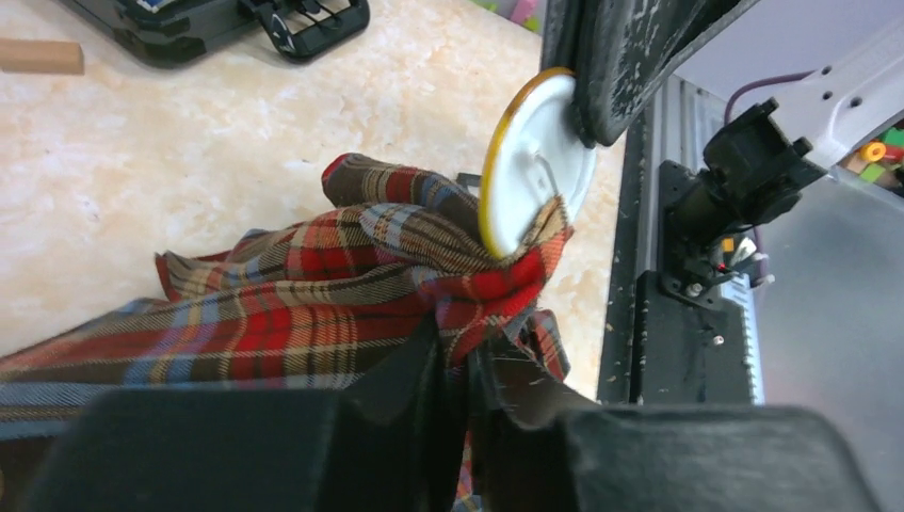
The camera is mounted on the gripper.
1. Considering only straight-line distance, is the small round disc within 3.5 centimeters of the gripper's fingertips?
No.
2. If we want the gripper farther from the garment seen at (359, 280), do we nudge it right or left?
Right.
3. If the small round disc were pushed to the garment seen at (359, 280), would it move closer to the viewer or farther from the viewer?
Farther.
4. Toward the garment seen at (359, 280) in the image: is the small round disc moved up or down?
Down.
